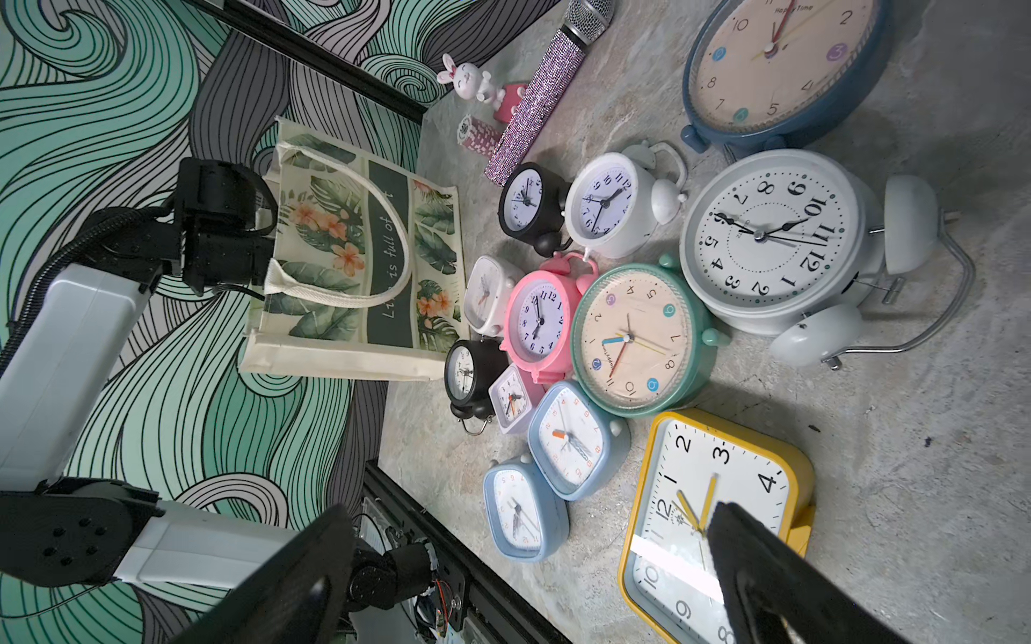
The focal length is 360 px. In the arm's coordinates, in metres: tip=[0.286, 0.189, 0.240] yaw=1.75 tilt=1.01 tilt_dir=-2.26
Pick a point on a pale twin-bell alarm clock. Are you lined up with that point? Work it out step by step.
Pale twin-bell alarm clock: pixel (617, 204)
Spot straight below the gripper: (759, 460)
Error right in the image ≈ -0.088 m
Error up in the image ≈ 0.206 m
Image right, in the arm's axes = (cos(yaw), sin(yaw)) = (cos(1.75), sin(1.75)) = (-0.178, 0.984)
Image up, in the arm's axes = (-sin(yaw), cos(yaw)) = (-0.984, -0.178)
Move = error right * image right + error up * image up = -0.088 * (-0.178, 0.984) + 0.206 * (-0.984, -0.178) = (-0.187, -0.123) m
Target = tip + move = (0.286, 0.189) + (-0.187, -0.123) = (0.099, 0.066) m
Length of the move = sqrt((-0.187)^2 + (-0.123)^2) = 0.224 m
Lined up (within 0.02 m)? 0.224 >= 0.02, so no
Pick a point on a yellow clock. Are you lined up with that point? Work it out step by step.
Yellow clock: pixel (710, 461)
Spot straight below the gripper: (759, 460)
Error right in the image ≈ -0.032 m
Error up in the image ≈ -0.003 m
Image right, in the arm's axes = (cos(yaw), sin(yaw)) = (cos(1.75), sin(1.75)) = (-0.178, 0.984)
Image up, in the arm's axes = (-sin(yaw), cos(yaw)) = (-0.984, -0.178)
Move = error right * image right + error up * image up = -0.032 * (-0.178, 0.984) + (-0.003) * (-0.984, -0.178) = (0.009, -0.031) m
Target = tip + move = (0.286, 0.189) + (0.009, -0.031) = (0.295, 0.158) m
Length of the move = sqrt(0.009^2 + (-0.031)^2) = 0.032 m
Lined up (within 0.02 m)? 0.032 >= 0.02, so no
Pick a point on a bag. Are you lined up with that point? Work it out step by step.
Bag: pixel (360, 314)
Spot straight below the gripper: (759, 460)
Error right in the image ≈ -0.392 m
Error up in the image ≈ 0.140 m
Image right, in the arm's axes = (cos(yaw), sin(yaw)) = (cos(1.75), sin(1.75)) = (-0.178, 0.984)
Image up, in the arm's axes = (-sin(yaw), cos(yaw)) = (-0.984, -0.178)
Move = error right * image right + error up * image up = -0.392 * (-0.178, 0.984) + 0.140 * (-0.984, -0.178) = (-0.068, -0.411) m
Target = tip + move = (0.286, 0.189) + (-0.068, -0.411) = (0.218, -0.222) m
Length of the move = sqrt((-0.068)^2 + (-0.411)^2) = 0.417 m
Lined up (within 0.02 m)? 0.417 >= 0.02, so no
